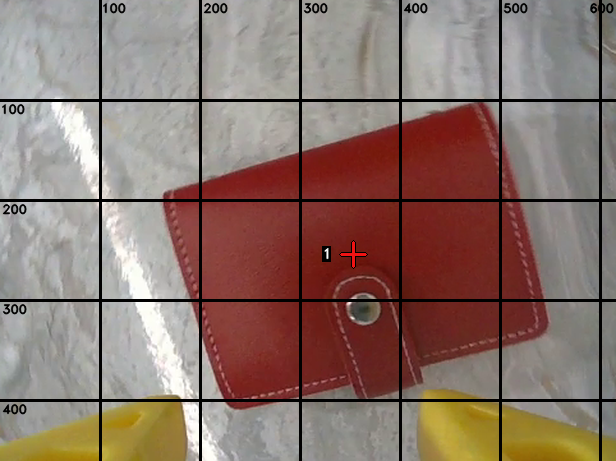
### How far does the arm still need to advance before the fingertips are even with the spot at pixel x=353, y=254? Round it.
6 cm

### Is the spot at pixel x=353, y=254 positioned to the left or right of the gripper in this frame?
right

